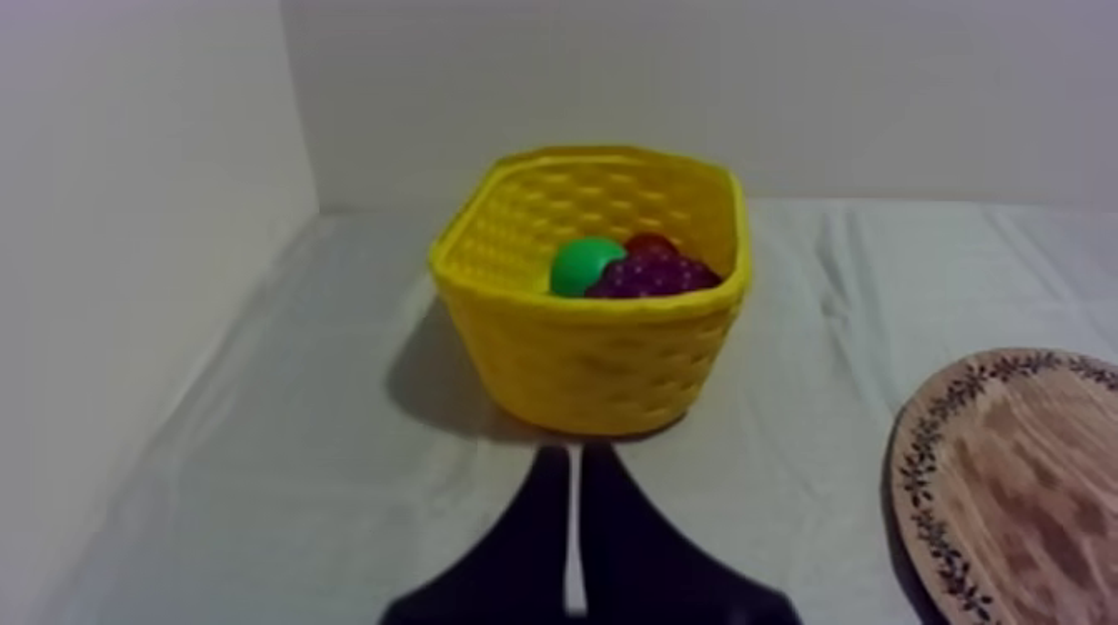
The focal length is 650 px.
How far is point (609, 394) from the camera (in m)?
0.365
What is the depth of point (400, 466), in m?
0.395
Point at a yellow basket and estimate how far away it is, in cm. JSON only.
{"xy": [596, 358], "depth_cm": 34.6}
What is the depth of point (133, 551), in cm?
34.1
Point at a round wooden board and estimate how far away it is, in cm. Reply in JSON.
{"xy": [1015, 482], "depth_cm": 31.1}
